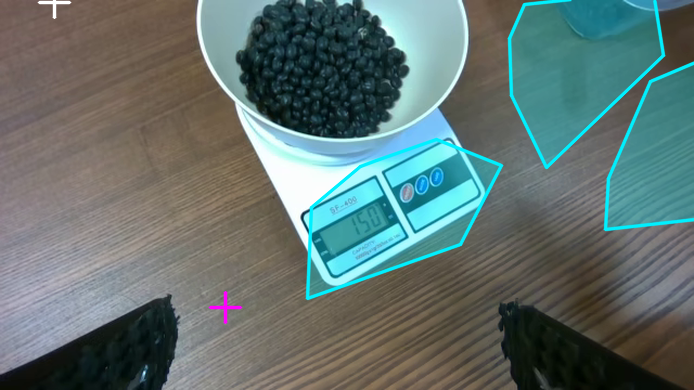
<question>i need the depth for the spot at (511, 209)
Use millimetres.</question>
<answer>The spot at (511, 209) sits 308 mm from the camera.</answer>
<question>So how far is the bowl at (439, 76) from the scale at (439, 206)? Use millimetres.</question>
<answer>The Euclidean distance from the bowl at (439, 76) to the scale at (439, 206) measures 101 mm.</answer>
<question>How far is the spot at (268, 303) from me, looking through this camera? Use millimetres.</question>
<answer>The depth of the spot at (268, 303) is 270 mm.</answer>
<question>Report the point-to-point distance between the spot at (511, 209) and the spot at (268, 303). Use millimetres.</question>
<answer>The spot at (511, 209) and the spot at (268, 303) sit about 220 mm from each other.</answer>
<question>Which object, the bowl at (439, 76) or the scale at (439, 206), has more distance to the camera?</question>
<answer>Looking at the bowl at (439, 76) and the scale at (439, 206), the one further back is the scale.</answer>
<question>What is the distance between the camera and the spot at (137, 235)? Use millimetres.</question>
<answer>The z-distance from the camera to the spot at (137, 235) is 272 mm.</answer>
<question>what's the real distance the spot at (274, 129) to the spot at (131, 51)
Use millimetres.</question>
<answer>Going straight from the spot at (274, 129) to the spot at (131, 51) covers 210 mm.</answer>
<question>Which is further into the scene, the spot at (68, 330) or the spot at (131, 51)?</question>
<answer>For the spot at (68, 330) versus the spot at (131, 51), the deeper object is the spot at (131, 51).</answer>
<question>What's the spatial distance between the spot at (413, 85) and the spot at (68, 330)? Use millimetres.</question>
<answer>In the real scene, the spot at (413, 85) and the spot at (68, 330) are separated by 313 mm, point to point.</answer>
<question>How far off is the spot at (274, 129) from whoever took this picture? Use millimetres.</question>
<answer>Looking through the camera, the spot at (274, 129) is about 196 mm away.</answer>
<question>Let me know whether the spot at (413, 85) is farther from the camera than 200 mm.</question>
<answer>yep</answer>
